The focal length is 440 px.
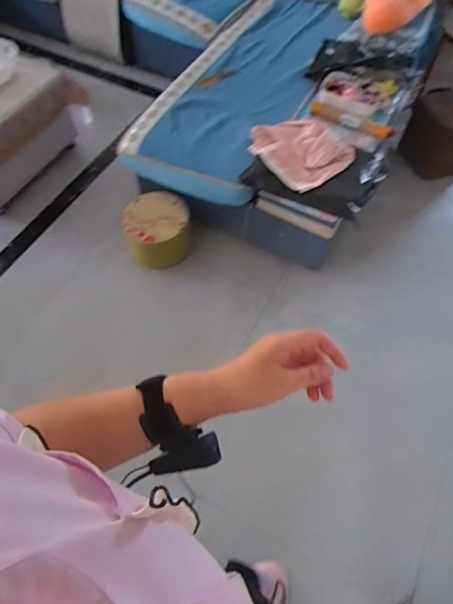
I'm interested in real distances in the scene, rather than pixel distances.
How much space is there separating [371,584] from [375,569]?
48 mm

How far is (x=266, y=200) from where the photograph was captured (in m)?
1.73

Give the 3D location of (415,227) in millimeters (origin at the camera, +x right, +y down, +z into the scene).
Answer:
(886, -349, 2056)

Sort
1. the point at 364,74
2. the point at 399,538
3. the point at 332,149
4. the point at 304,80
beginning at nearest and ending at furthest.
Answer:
the point at 399,538 → the point at 332,149 → the point at 364,74 → the point at 304,80

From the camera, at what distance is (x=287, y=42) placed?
2.19 m

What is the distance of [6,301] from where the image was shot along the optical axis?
1810 millimetres

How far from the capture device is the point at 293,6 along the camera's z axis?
96.49 inches

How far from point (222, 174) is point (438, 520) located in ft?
4.85

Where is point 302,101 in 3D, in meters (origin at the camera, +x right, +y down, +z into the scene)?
(0.343, -0.898, 1.967)

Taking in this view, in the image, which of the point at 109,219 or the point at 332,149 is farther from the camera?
the point at 109,219

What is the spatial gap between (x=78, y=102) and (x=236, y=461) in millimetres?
1827

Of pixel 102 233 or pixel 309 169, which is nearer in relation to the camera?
pixel 309 169

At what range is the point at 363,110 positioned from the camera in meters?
1.77

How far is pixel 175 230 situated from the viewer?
1.83m

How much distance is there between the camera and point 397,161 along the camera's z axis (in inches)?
95.78

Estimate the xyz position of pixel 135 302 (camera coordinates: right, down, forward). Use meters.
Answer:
(-0.408, 0.002, 1.960)

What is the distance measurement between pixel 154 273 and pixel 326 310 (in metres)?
0.78

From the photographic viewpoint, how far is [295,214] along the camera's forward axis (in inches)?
66.56

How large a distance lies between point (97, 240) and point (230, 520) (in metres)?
1.31

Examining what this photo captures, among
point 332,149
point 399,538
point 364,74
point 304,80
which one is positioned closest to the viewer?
point 399,538

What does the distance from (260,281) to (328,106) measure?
2.588 ft

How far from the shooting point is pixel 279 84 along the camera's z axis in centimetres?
203.5

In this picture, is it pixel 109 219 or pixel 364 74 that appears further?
pixel 109 219
